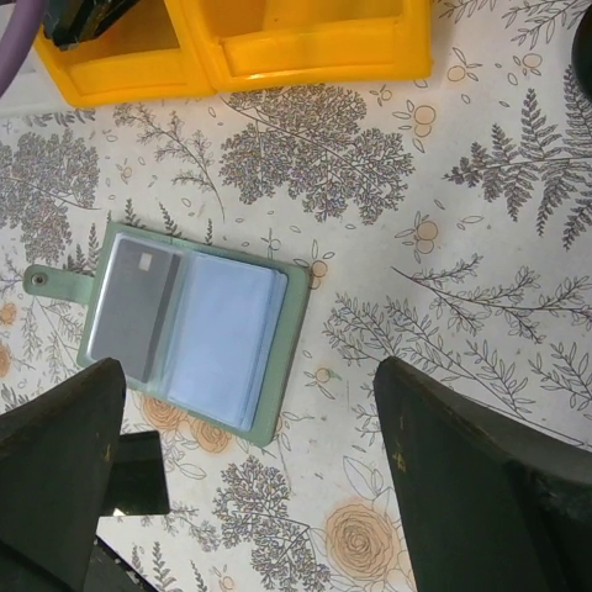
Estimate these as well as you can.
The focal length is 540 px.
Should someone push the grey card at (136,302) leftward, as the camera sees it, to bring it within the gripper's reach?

no

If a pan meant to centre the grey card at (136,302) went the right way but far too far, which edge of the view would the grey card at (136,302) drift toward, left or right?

right

